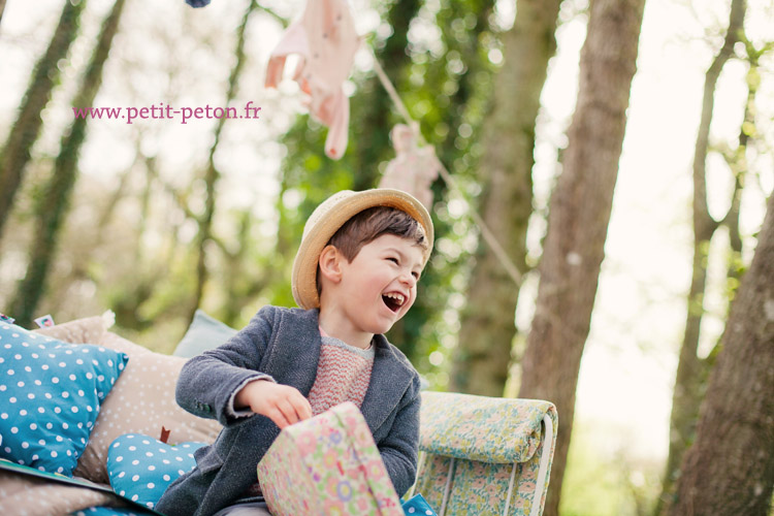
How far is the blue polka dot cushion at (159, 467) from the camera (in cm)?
186.4
